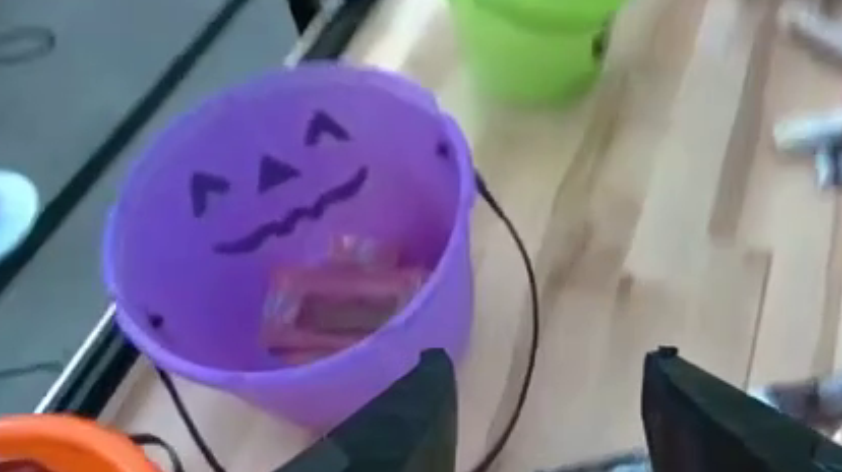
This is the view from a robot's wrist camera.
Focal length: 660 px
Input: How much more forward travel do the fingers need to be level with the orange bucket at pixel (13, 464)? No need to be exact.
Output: 13 centimetres
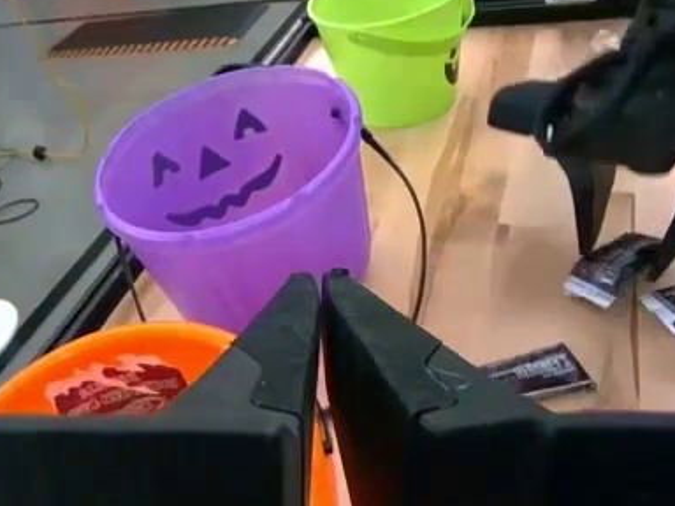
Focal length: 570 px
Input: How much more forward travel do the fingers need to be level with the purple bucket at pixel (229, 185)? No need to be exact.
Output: 34 centimetres
